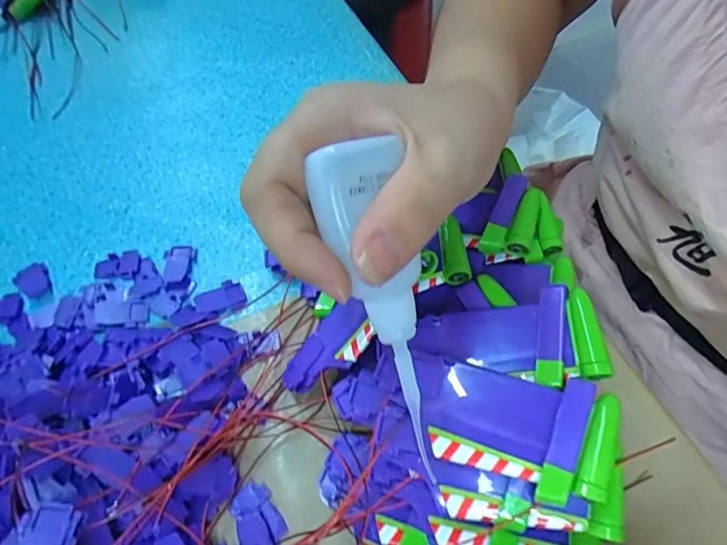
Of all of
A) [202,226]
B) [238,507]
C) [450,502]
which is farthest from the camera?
[202,226]

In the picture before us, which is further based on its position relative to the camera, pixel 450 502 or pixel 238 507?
pixel 238 507

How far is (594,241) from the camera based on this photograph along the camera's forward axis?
0.372 meters

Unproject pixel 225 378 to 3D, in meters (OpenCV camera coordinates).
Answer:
(-0.069, 0.053, 0.242)

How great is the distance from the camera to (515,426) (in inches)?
7.19

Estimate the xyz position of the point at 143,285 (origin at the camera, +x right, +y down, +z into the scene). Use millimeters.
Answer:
(-125, 8, 276)

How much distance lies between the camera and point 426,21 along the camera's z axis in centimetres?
93.6

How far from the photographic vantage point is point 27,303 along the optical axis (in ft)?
0.885

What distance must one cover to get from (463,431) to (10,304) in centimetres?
25.2

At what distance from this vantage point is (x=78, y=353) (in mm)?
244

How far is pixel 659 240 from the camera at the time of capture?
0.894 feet

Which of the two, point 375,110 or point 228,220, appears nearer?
point 375,110

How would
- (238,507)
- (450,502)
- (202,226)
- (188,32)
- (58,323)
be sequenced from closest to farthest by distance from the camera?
(450,502) < (238,507) < (58,323) < (202,226) < (188,32)

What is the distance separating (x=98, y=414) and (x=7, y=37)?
330 mm

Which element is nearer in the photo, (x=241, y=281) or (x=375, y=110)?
(x=375, y=110)

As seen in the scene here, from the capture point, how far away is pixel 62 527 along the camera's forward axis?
177 mm

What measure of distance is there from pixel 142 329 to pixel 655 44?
29.9 centimetres

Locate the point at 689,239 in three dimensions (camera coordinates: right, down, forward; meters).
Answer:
(0.175, -0.018, 0.260)

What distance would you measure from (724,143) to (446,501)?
0.194 metres

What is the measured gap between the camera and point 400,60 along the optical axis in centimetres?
94.4

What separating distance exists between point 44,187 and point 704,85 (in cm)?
37.1

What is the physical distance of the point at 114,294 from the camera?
0.894 ft

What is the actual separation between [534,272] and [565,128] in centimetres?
66.8
